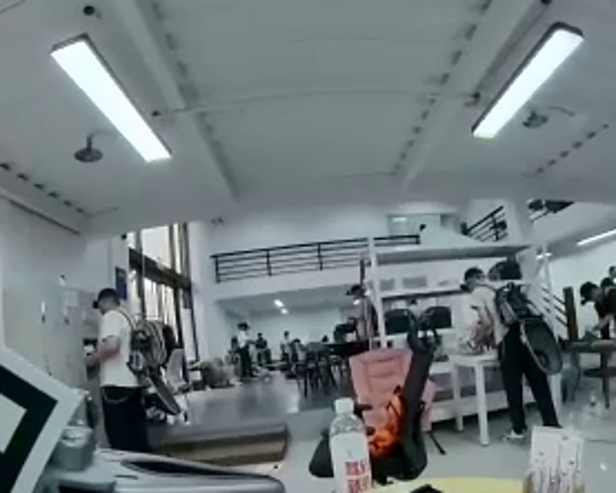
**Question:** Looking at this photo, what's the depth of the spot at pixel x=345, y=223? Roughly is fine. Reply in plain English.
**Answer:** About 4.9 m from the camera.

**Question:** How much is the distance from the spot at pixel x=67, y=378 to the spot at pixel x=508, y=180? Roughly is fine. Reply in plain English.
**Answer:** Approximately 5.3 m.

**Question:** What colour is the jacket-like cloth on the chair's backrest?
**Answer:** The cloth is pink.

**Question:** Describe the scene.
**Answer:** This is a wide-angle view of a large indoor room with bright ceiling lights and a railed upper level. Several people are standing around, some wearing backpacks, near shelves, tables and chairs. Various items are in the foreground, along with part of a black and white marker pattern at the left edge.

**Question:** Quick one: the spot at pixel x=67, y=378 nearer the lens than the spot at pixel x=283, y=303?
**Answer:** yes

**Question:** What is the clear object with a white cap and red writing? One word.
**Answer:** Bottle

**Question:** What is the distance between the camera and the point at x=552, y=471? Roughly is fine. Reply in plain English.
**Answer:** The point at x=552, y=471 sits about 0.4 m away.

